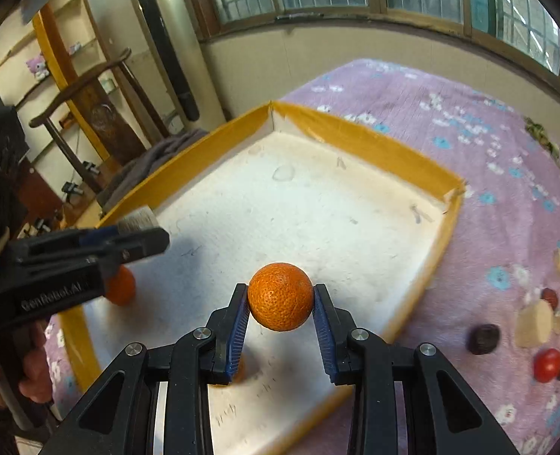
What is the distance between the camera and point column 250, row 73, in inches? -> 55.6 inches.
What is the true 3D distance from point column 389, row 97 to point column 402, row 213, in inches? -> 9.9 inches.
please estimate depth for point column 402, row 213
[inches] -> 7.0 inches.
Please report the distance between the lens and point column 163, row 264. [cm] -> 18.3 centimeters.
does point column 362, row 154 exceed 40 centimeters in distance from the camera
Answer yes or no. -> No.
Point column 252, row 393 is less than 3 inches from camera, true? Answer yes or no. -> No.
